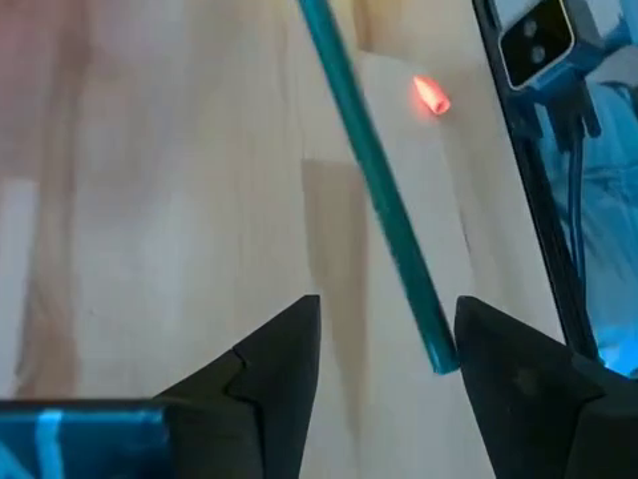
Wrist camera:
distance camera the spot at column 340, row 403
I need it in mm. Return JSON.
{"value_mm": 159}
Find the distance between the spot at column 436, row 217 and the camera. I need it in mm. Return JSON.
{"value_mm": 206}
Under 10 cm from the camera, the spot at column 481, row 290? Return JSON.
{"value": false}
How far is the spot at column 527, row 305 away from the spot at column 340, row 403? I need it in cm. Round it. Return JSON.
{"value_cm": 11}
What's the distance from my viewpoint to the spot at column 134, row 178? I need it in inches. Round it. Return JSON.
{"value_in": 6}
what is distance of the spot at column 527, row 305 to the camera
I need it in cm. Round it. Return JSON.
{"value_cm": 21}
